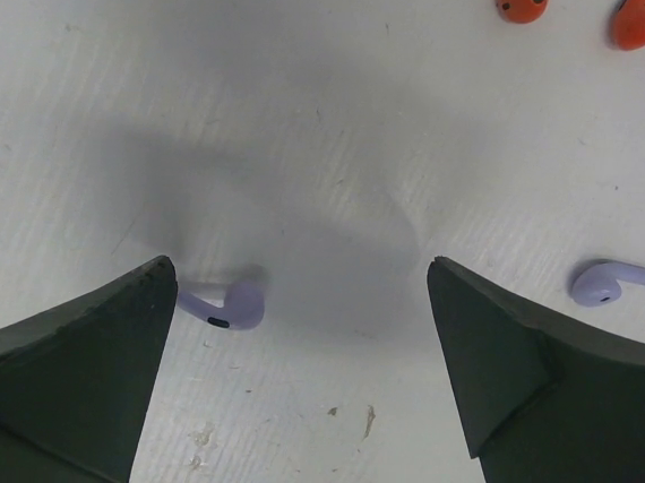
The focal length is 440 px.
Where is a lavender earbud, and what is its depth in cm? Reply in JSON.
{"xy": [595, 287], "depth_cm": 16.4}
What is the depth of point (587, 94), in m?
0.153
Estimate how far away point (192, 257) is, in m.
0.156
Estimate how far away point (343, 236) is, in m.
0.159
